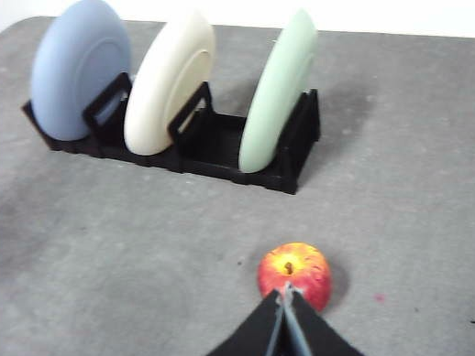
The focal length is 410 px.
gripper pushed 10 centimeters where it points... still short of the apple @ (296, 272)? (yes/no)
yes

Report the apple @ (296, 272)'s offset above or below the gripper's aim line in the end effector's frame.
down 11.2 centimeters

